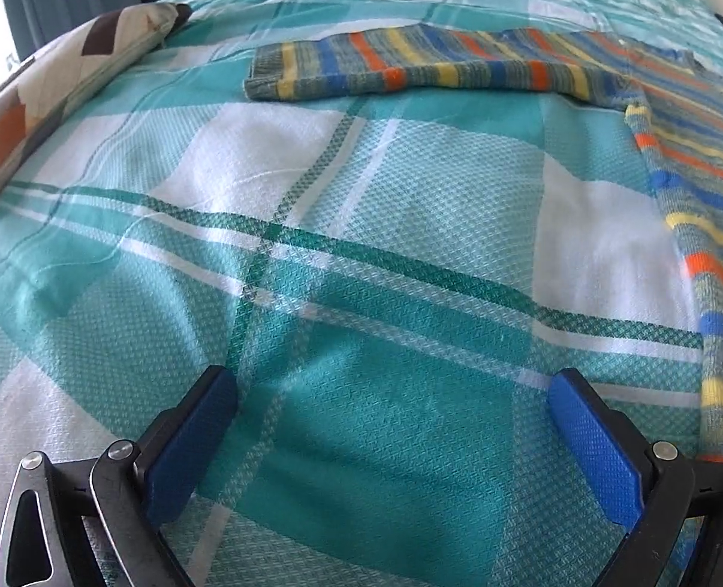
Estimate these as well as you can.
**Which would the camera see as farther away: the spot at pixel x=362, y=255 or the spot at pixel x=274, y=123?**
Looks like the spot at pixel x=274, y=123.

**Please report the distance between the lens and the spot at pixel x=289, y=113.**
It's roughly 16.6 cm from the lens.

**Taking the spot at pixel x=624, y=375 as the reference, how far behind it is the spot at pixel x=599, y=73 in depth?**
Just about 7.0 cm.

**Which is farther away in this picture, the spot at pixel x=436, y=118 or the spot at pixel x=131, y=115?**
The spot at pixel x=131, y=115, I'd say.

